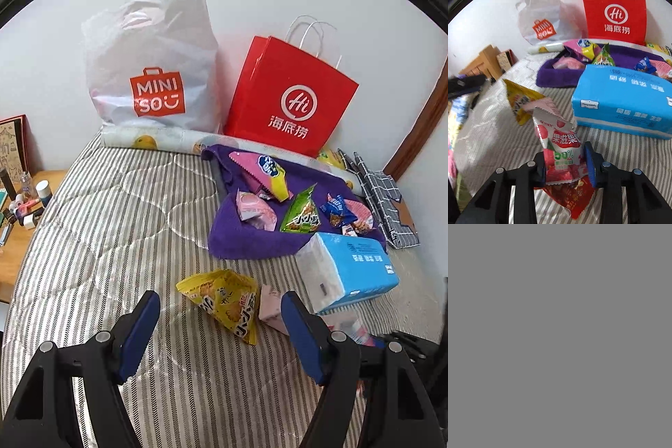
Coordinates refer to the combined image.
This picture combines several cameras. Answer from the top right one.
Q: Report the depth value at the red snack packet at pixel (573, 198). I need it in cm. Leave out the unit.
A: 7.4
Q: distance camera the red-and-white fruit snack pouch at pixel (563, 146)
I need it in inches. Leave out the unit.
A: 3.5
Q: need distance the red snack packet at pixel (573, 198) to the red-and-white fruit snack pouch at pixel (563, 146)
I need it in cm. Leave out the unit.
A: 5.3
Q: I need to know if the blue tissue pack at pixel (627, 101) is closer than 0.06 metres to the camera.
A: No.
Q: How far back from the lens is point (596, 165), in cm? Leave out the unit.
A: 7.2
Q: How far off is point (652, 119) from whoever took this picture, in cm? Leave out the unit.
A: 8.1
